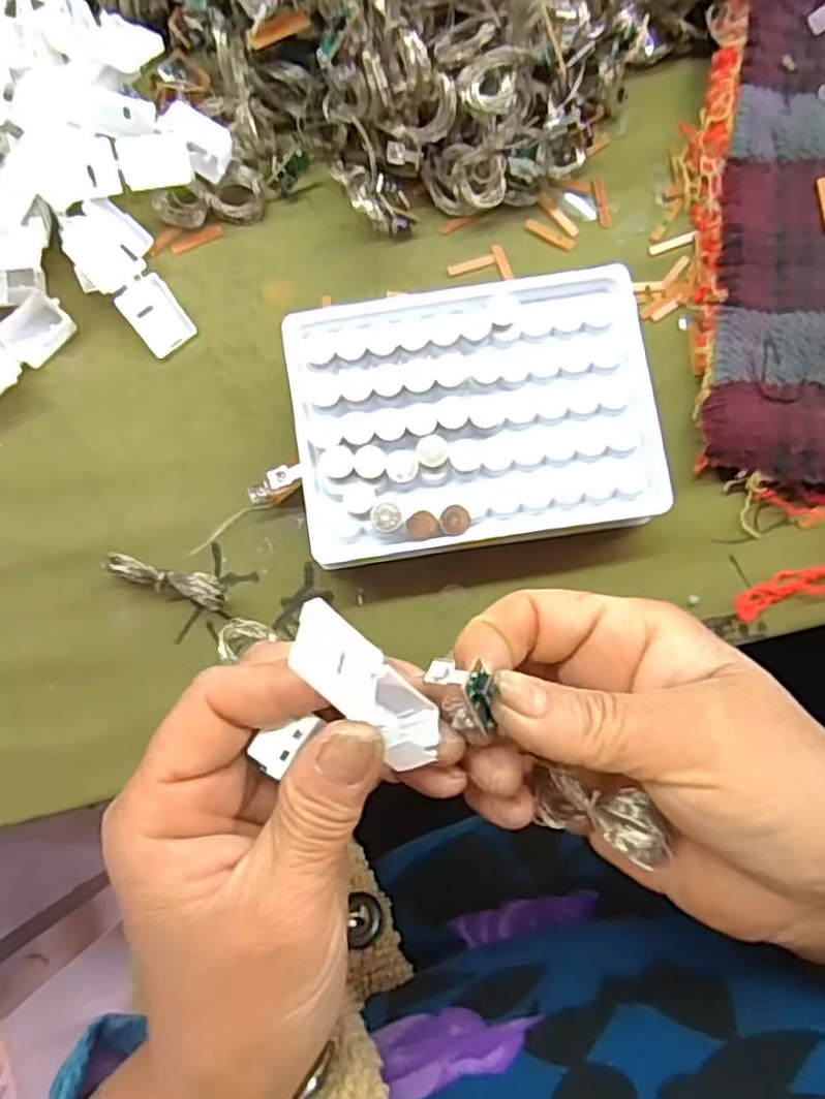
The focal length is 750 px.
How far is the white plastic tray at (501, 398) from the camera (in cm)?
28.5
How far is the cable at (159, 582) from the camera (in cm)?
28.3
